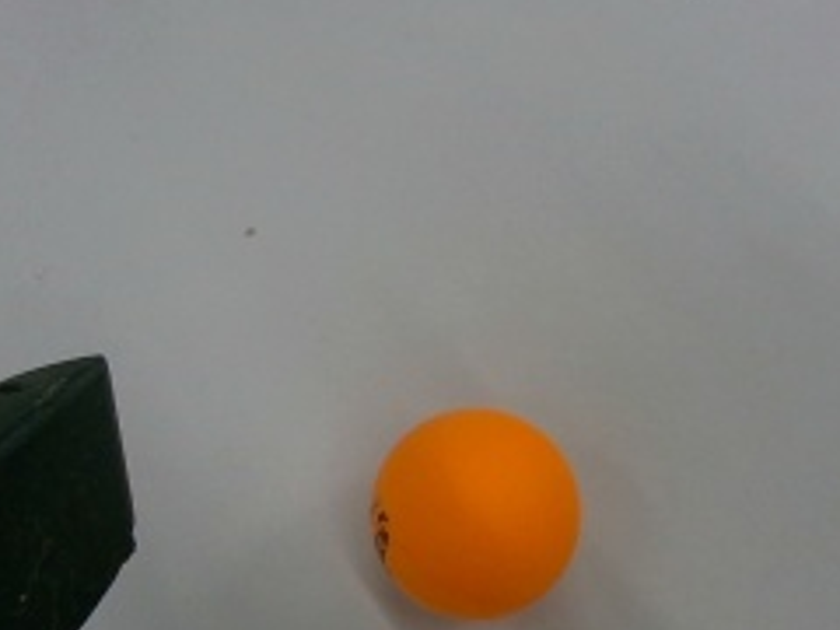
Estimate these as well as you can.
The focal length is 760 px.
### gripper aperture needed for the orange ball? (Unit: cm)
Around 3.7 cm.

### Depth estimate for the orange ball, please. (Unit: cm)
Around 13.1 cm.

